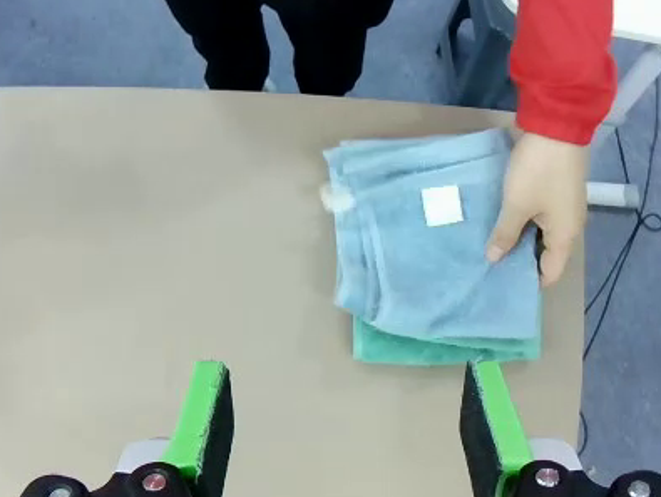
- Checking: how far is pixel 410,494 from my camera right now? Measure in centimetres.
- 50.9 centimetres.
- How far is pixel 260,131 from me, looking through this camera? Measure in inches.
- 23.6 inches.
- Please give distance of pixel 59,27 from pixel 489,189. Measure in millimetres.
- 1678 millimetres.
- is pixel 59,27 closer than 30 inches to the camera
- No.
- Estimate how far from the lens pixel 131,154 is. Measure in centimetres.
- 59.8 centimetres.
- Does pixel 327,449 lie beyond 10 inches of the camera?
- Yes.
